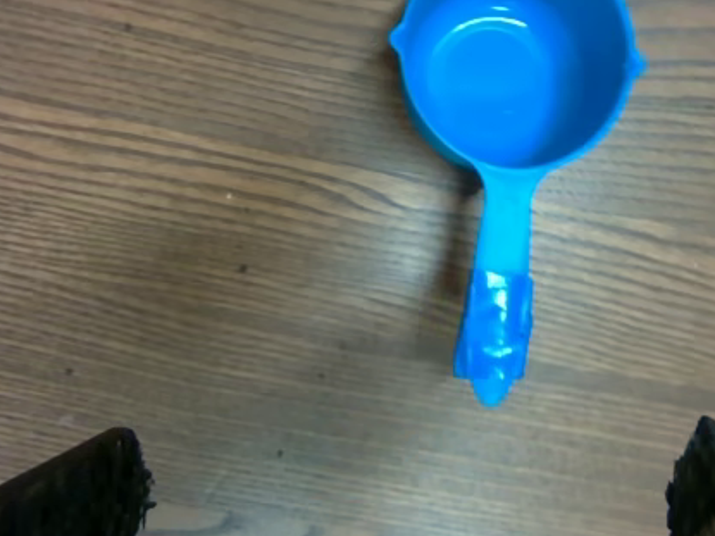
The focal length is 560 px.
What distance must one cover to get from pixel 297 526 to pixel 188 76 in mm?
203

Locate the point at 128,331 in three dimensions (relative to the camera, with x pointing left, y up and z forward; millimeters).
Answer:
(97, -27, 253)

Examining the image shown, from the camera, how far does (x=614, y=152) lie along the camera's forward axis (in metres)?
0.243

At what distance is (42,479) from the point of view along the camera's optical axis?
7.8 centimetres

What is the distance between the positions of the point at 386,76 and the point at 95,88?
0.123 meters

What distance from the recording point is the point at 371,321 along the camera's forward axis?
0.820 feet

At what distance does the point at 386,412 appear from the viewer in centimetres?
25.2

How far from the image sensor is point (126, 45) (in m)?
0.246

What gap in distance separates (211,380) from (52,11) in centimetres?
16.8

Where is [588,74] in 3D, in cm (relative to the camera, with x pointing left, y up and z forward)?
(-9.6, 8.0, 22.1)

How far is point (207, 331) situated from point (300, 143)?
0.298ft

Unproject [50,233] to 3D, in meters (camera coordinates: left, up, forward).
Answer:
(0.128, 0.015, 0.251)

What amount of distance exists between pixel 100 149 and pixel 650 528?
0.995ft

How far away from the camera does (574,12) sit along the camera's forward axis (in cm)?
21.8

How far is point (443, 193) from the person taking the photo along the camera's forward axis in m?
0.246

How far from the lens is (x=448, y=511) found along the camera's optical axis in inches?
10.02

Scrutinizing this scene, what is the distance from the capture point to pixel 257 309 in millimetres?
251

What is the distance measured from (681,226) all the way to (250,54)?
208mm
